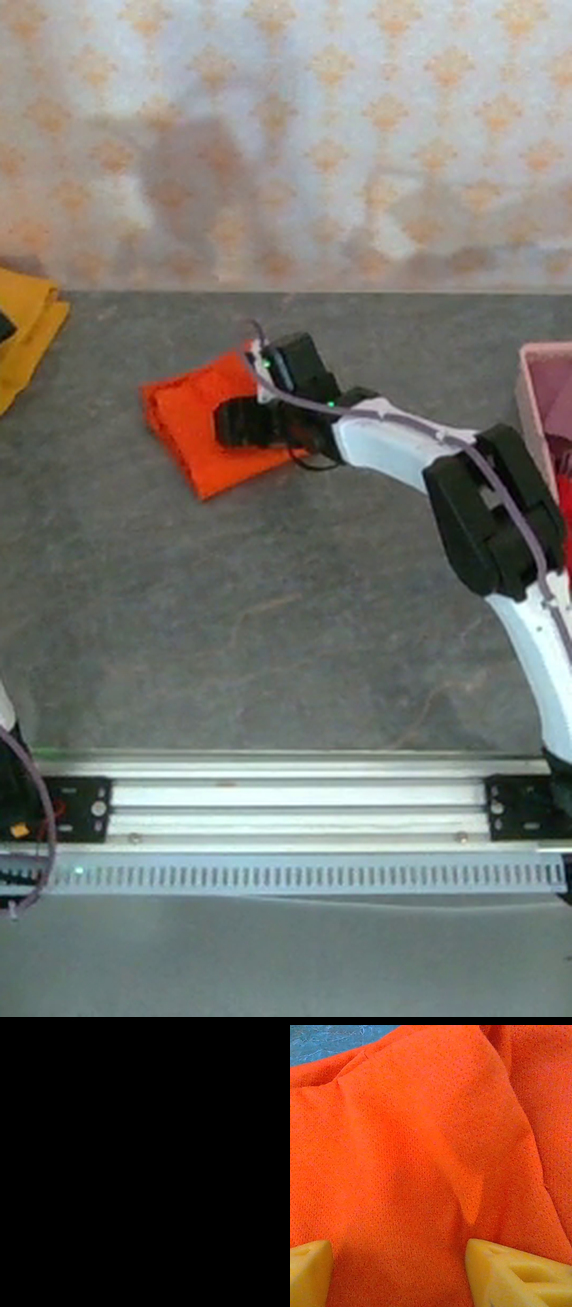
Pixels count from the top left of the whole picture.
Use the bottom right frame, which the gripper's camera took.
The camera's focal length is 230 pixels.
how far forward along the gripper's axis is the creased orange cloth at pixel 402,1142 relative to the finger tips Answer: Roughly 1.3 in.
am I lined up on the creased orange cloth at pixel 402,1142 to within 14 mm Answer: No.
